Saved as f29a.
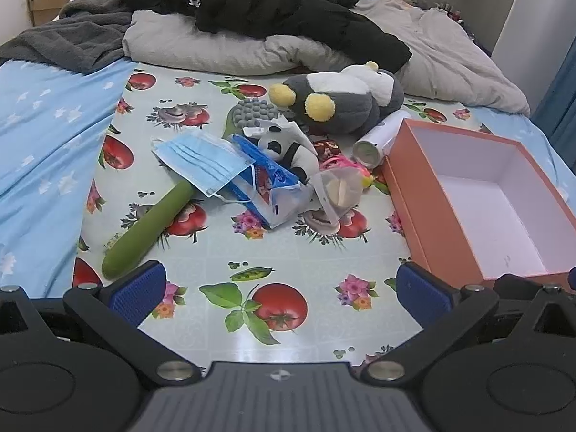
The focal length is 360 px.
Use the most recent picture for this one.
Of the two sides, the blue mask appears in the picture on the left.
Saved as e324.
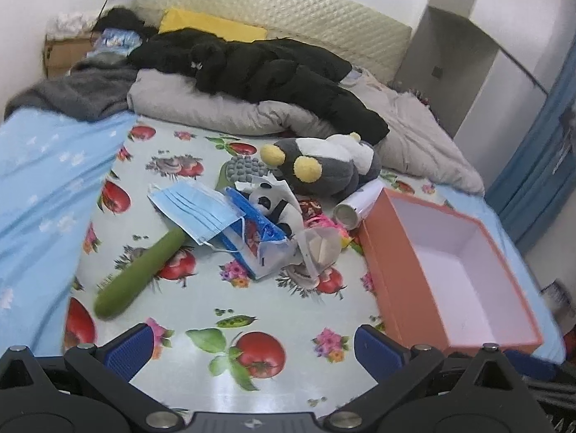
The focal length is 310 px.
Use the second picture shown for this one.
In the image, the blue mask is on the left.
